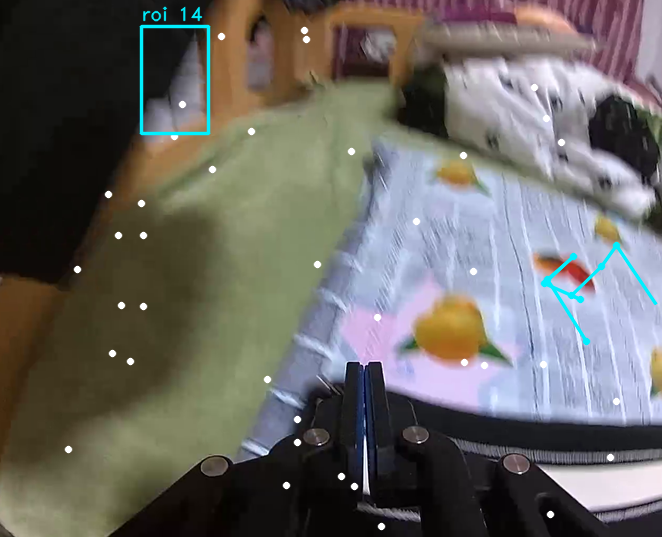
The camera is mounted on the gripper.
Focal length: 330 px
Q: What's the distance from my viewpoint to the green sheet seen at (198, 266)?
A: 25.2 cm
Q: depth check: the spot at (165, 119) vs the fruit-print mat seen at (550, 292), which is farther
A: the spot at (165, 119)
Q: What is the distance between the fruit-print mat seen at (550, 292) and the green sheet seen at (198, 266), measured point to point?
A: 31.2 cm
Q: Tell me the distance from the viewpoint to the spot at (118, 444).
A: 13.5 cm
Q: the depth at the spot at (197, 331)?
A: 20.5 cm
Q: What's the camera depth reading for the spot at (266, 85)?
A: 58.0 cm
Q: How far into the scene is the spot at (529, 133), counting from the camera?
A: 42.5 cm
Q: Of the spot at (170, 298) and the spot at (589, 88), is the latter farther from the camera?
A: yes
